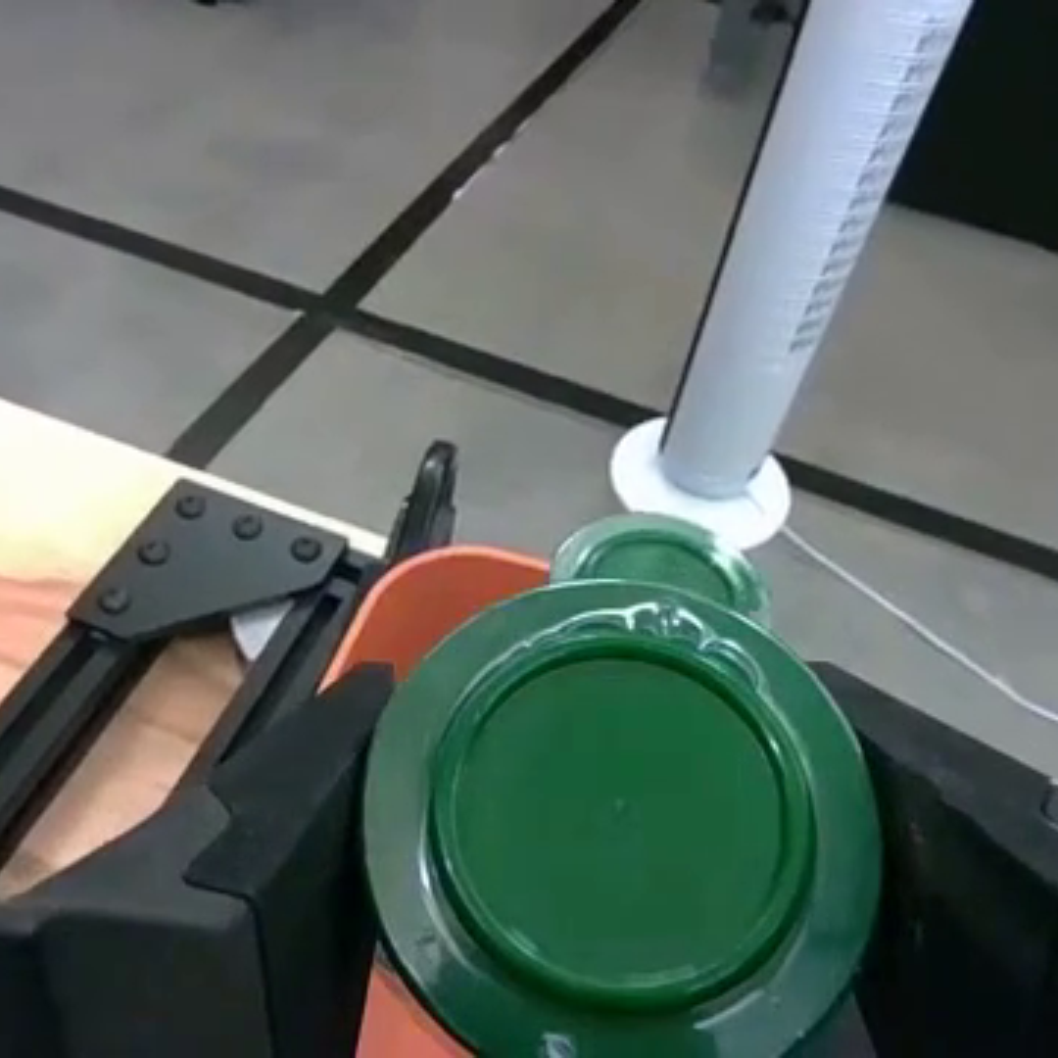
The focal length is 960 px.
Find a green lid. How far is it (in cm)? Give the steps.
Position in the image: (624, 841)
Edge pixels: (365, 818), (874, 818)
Size in the image = 874 - 365 = 509 px
True size ≈ 4.4 cm
Depth = focal length · true size / size in the image = 960 · 4.4 / 509 = 8.3 cm
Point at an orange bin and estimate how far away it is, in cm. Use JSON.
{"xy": [439, 586], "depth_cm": 25.0}
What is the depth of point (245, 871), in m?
0.062
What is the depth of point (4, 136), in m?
2.049
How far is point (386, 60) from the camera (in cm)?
249.0
